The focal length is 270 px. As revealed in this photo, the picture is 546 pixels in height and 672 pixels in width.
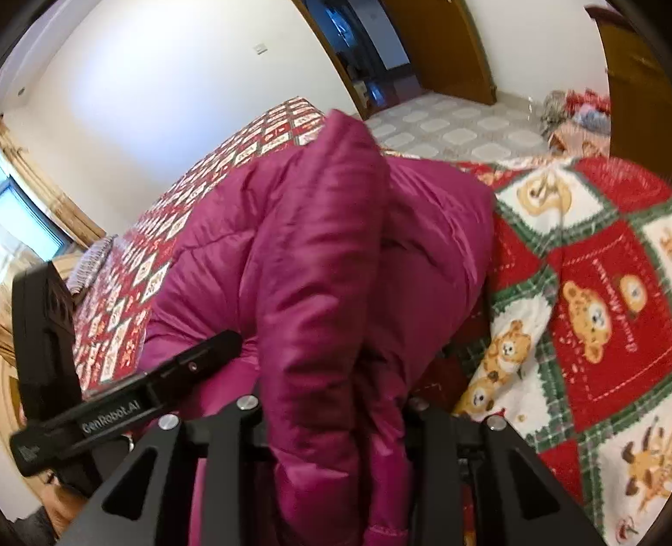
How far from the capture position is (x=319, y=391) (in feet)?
0.20

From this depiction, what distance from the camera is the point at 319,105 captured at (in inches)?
75.76

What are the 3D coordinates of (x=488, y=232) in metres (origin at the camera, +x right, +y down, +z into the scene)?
(0.072, -0.020, 0.110)

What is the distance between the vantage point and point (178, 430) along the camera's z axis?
0.06 m

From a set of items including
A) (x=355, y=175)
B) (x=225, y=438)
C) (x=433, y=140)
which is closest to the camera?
(x=225, y=438)

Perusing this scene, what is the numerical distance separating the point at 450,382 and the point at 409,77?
3.84 m

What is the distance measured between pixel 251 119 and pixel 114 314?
1972 mm

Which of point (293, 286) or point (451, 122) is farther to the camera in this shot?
point (451, 122)

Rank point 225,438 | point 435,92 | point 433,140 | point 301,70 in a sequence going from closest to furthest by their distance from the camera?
point 225,438, point 433,140, point 301,70, point 435,92

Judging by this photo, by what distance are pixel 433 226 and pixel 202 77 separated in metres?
2.35

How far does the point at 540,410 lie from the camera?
0.07 meters

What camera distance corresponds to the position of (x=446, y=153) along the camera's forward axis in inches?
50.39

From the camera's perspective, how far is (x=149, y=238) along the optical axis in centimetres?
65.6

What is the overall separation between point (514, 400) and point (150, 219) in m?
1.22

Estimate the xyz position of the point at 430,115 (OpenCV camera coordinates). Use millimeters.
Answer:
(735, -1237, 1713)

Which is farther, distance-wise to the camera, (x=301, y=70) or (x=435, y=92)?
(x=435, y=92)

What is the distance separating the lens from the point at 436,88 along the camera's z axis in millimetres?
1951

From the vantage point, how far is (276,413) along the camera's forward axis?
60 mm

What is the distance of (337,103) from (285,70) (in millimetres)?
535

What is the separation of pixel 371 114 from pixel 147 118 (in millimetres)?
2014

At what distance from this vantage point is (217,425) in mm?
62

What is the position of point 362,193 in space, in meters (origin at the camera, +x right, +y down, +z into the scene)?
(0.008, -0.024, 0.077)

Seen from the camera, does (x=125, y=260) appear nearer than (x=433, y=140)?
Yes
